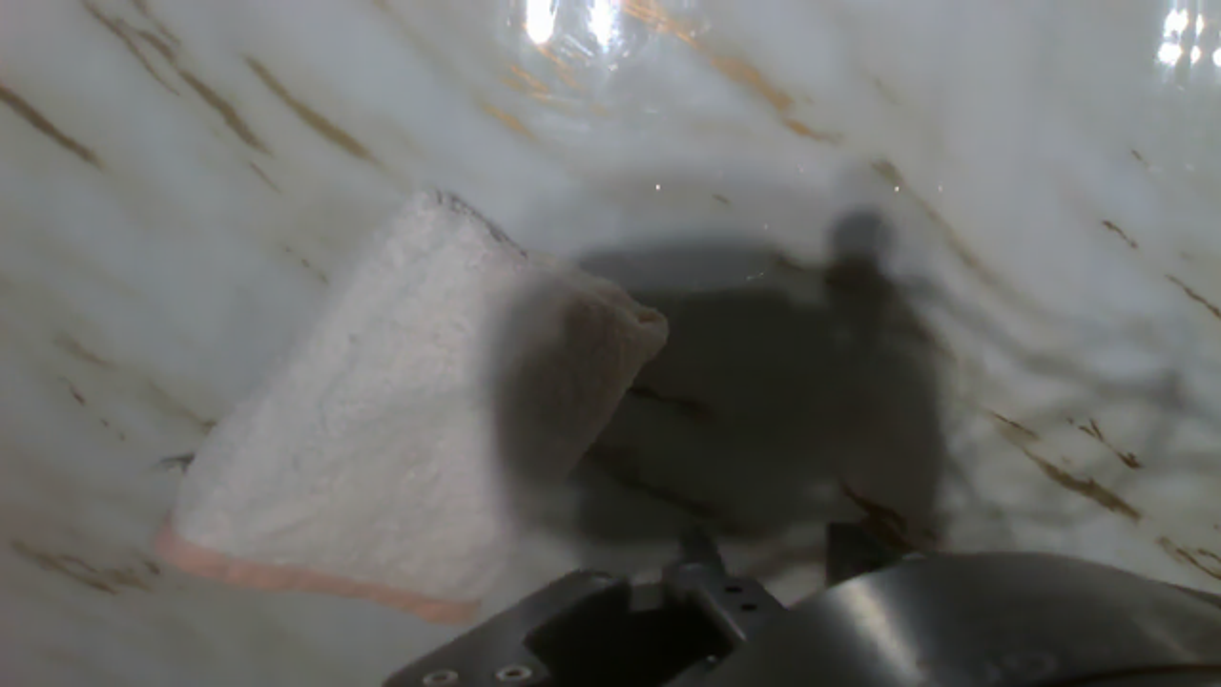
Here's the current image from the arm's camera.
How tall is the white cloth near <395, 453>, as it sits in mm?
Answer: 81 millimetres.
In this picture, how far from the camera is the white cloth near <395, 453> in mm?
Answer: 363 millimetres.
